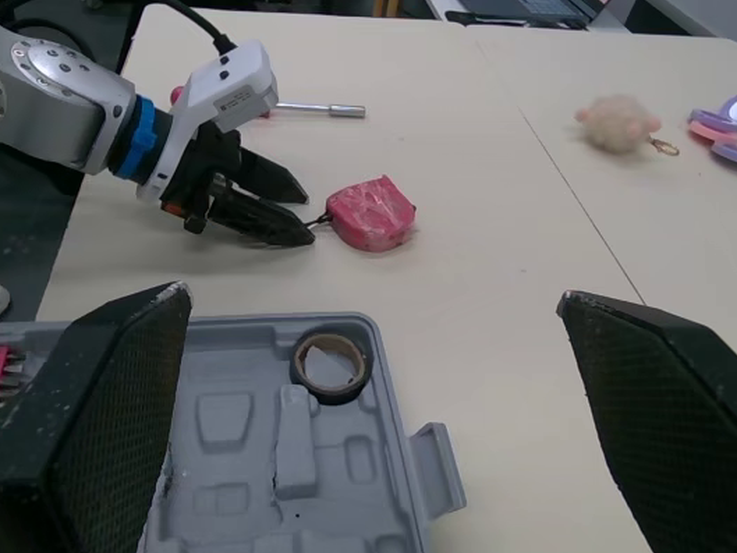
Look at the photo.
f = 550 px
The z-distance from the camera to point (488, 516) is 27 centimetres.
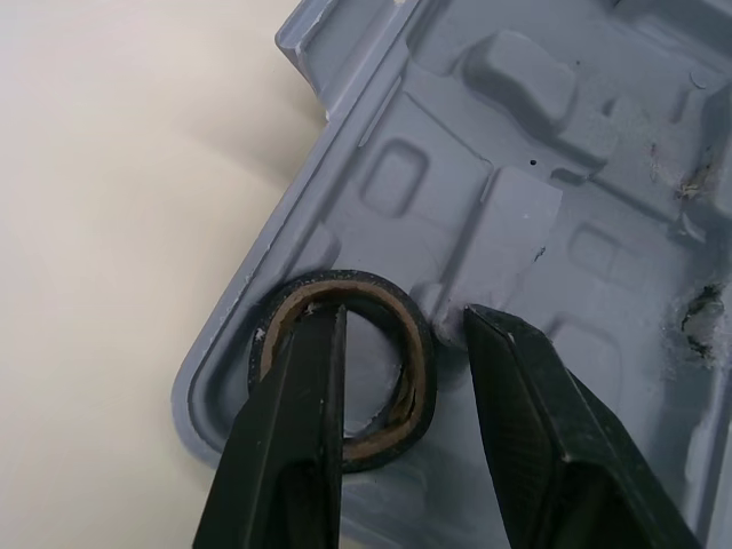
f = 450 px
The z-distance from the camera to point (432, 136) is 12 centimetres.
